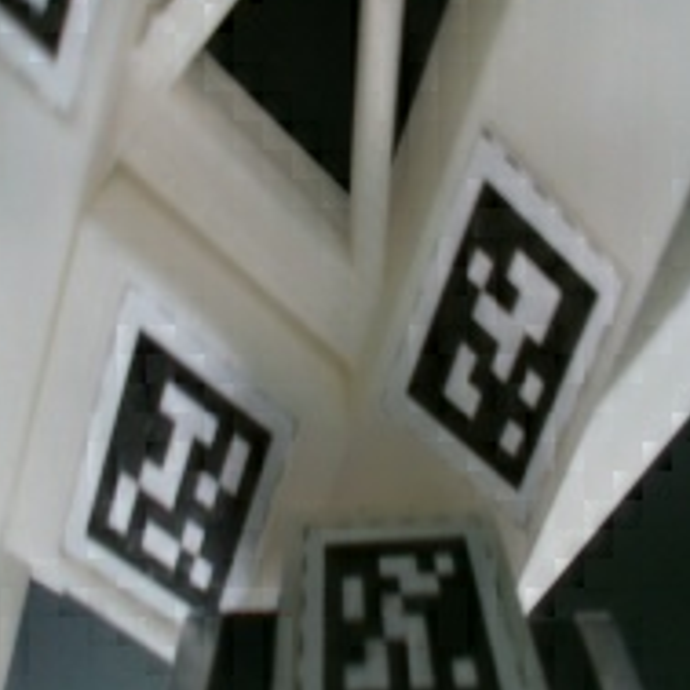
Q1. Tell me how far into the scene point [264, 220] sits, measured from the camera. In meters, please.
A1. about 0.098m

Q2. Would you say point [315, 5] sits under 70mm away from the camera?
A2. nope

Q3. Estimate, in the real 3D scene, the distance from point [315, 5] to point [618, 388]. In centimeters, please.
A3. about 10.6cm

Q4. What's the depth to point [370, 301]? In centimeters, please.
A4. about 10.0cm

